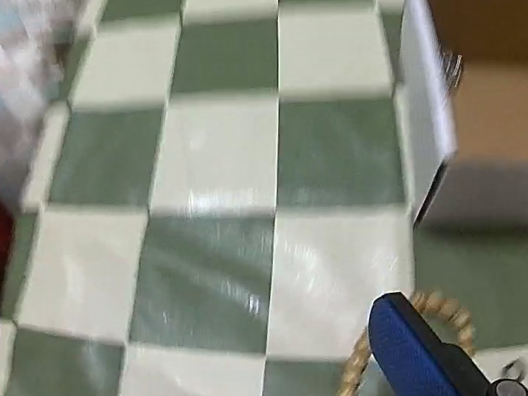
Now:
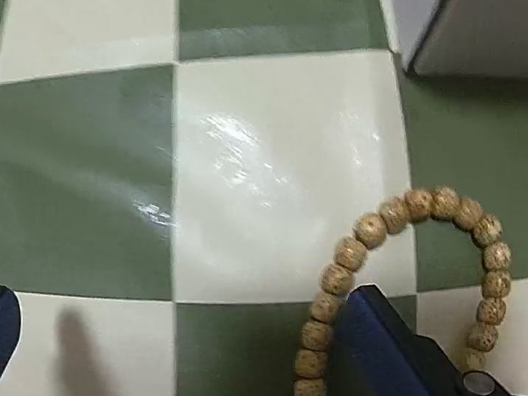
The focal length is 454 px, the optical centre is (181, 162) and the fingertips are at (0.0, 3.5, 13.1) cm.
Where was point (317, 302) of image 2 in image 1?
[351, 360]
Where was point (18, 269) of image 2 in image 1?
[161, 334]
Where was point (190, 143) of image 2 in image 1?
[281, 261]
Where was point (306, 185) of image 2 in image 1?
[350, 290]
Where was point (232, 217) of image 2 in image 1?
[304, 308]
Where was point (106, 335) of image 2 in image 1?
[217, 378]
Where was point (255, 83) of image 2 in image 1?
[323, 225]
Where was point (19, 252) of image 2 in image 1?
[163, 323]
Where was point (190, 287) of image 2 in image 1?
[275, 349]
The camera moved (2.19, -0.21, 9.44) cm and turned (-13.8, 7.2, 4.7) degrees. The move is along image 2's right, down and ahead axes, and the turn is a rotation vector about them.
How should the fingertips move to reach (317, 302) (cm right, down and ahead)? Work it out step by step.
In image 1: (351, 360)
Lens distortion: too large to triangulate
Depth by eye ≈ 12.4 cm
Right of the camera ≈ 4.0 cm
Down from the camera ≈ 4.1 cm
From the fingertips = (right, down, depth) - fingertips = (4.0, 4.1, 12.4) - (0.0, 3.5, 13.1) = (4.0, 0.6, -0.7) cm
Between the fingers? maybe
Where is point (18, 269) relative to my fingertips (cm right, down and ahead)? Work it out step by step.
In image 1: (161, 334)
Lens distortion: too large to triangulate
Depth by eye ≈ 14.8 cm
Right of the camera ≈ -5.7 cm
Down from the camera ≈ 3.7 cm
From the fingertips = (right, down, depth) - fingertips = (-5.7, 3.7, 14.8) - (0.0, 3.5, 13.1) = (-5.7, 0.2, 1.7) cm
Between the fingers? no
